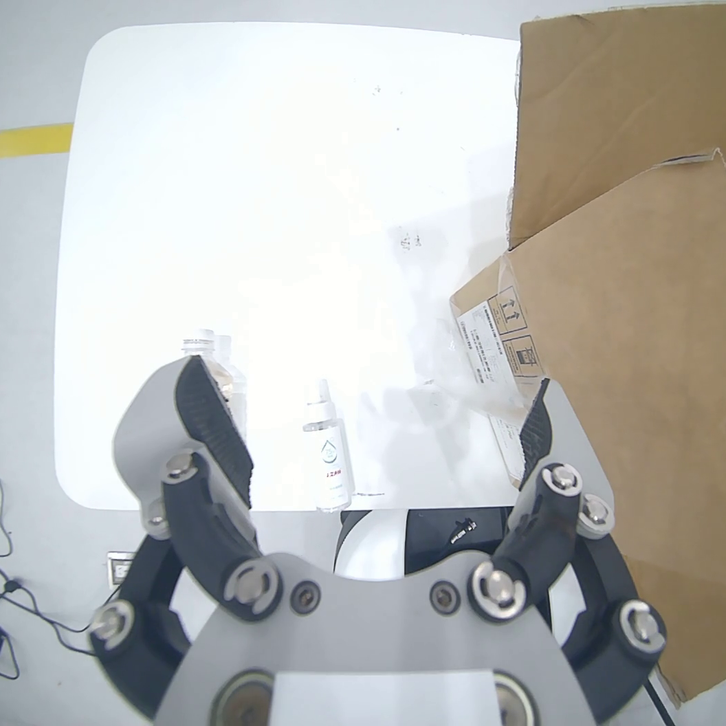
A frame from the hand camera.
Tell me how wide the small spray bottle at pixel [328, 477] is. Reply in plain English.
The physical width of the small spray bottle at pixel [328, 477] comes out to 42 millimetres.
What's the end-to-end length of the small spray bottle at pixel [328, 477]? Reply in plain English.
From one end to the other, the small spray bottle at pixel [328, 477] is roughly 133 millimetres.
